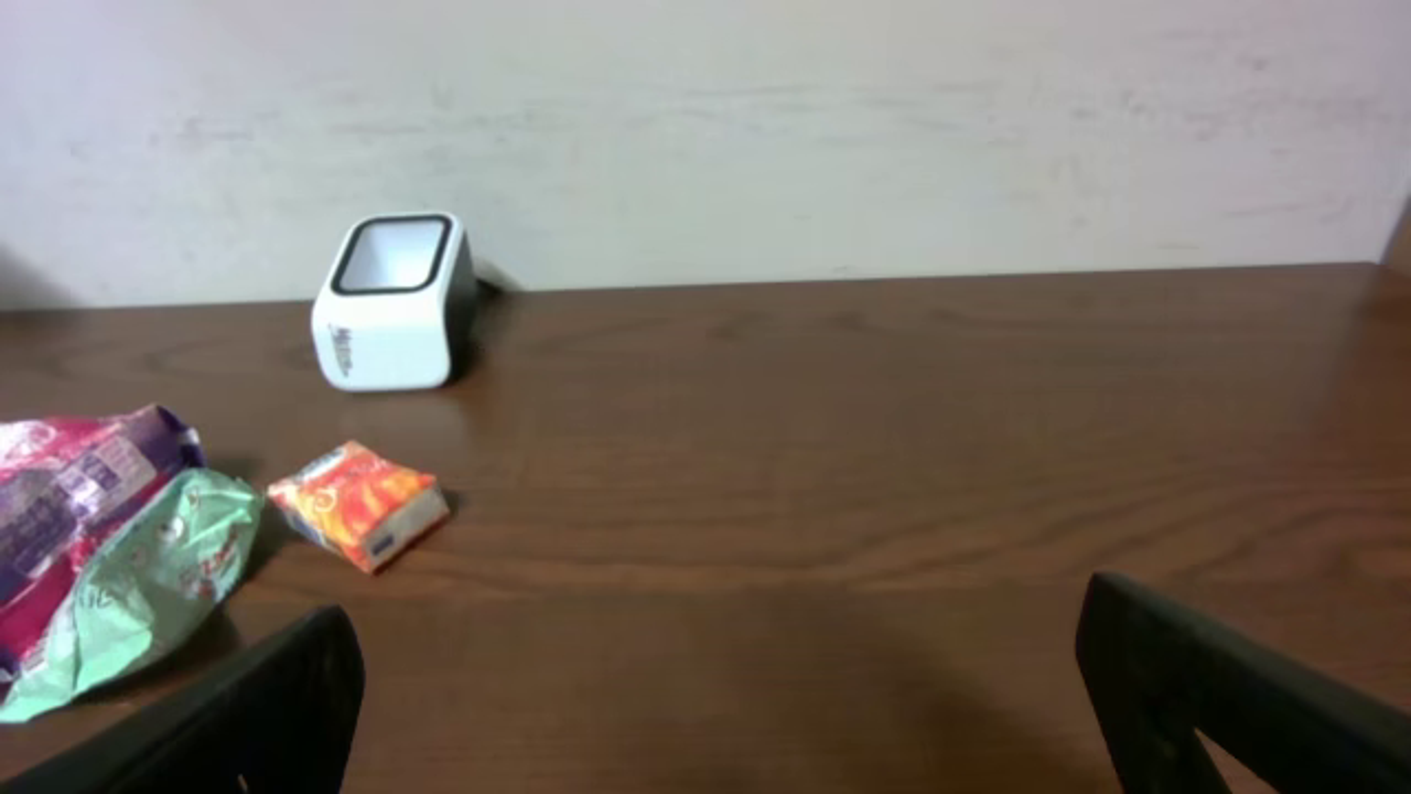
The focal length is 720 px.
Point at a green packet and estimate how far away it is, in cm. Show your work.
Location: (164, 570)
Endpoints: (86, 565), (170, 649)
Apparent span = √((170 - 86)² + (649 - 565)²) = 119 px
Actual span ≈ 4.6 cm
Depth = focal length · actual span / apparent span = 720 · 4.6 / 119 = 27.8 cm
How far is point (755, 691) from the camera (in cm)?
27.5
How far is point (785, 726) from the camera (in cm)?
26.1
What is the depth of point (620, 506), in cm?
37.2
